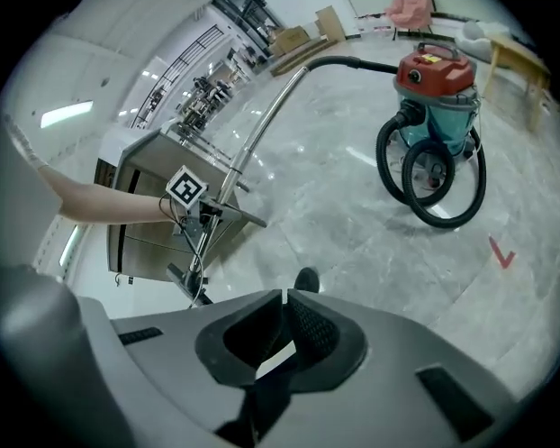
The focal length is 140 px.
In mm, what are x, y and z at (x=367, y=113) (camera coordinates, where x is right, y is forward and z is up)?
(568, 647, 728)

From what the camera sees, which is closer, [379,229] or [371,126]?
[379,229]

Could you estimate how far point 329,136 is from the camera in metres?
0.77

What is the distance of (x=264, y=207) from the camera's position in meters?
0.90

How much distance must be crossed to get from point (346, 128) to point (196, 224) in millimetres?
964

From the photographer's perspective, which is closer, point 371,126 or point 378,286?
point 378,286

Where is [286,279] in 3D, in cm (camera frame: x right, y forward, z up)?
(3.2, 64.0, -27.4)

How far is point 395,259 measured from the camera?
0.40 m

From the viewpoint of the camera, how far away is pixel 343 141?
2.285 ft

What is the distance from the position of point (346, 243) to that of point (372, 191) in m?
0.26

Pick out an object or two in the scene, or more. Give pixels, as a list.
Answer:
- black hose (437, 188)

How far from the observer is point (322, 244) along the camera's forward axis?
1.945ft

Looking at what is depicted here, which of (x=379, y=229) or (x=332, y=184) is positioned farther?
(x=332, y=184)

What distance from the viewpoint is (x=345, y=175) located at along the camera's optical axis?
2.065 ft

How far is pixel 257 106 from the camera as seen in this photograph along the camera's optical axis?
1.87 m

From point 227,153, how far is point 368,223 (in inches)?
77.05

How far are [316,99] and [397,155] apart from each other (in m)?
1.03

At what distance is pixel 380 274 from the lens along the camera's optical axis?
417mm
